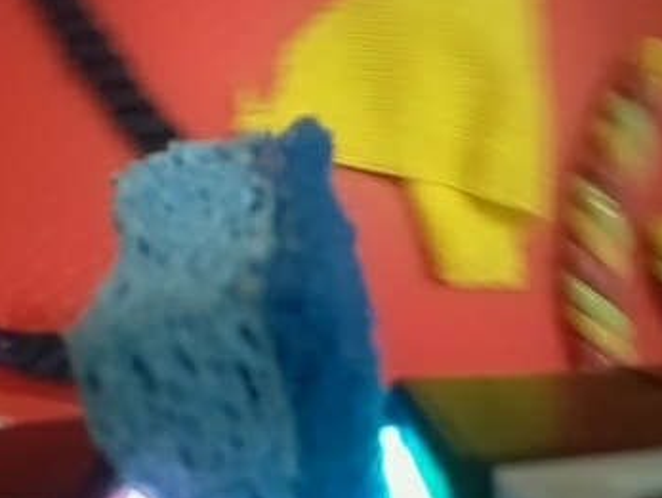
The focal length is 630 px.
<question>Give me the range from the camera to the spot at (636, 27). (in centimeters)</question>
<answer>22.8</answer>
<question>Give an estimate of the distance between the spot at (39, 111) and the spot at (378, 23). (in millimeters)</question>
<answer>124</answer>
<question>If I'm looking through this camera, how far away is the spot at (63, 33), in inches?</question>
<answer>8.0</answer>
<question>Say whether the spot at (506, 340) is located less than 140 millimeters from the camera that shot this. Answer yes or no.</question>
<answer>No</answer>
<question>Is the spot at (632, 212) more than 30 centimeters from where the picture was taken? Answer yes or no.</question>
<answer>No</answer>
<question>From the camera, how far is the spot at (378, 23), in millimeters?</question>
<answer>214</answer>
